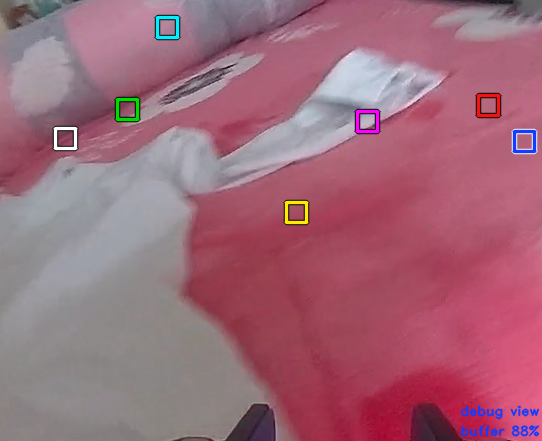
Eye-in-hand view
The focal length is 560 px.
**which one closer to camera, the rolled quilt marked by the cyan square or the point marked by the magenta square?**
Pretty sure it's the point marked by the magenta square.

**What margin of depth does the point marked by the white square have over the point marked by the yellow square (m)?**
Roughly 0.599 meters farther from the camera.

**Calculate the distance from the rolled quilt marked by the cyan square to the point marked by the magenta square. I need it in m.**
Close to 0.619 meters.

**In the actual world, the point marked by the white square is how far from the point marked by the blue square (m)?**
About 0.829 meters apart.

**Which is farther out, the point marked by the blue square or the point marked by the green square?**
The point marked by the green square, by depth.

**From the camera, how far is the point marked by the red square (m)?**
Roughly 0.364 meters from the viewpoint.

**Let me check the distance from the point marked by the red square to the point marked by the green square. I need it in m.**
Best guess: 0.723 meters.

